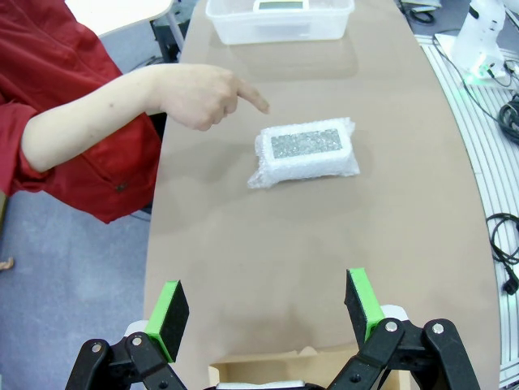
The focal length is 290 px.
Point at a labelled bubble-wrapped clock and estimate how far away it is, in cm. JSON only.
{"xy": [307, 151], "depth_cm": 44.7}
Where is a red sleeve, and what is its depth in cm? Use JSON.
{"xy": [18, 145], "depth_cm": 32.3}
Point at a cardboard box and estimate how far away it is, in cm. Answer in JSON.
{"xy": [268, 357], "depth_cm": 36.6}
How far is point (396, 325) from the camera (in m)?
0.09
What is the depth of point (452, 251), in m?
0.41
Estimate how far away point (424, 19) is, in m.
1.93
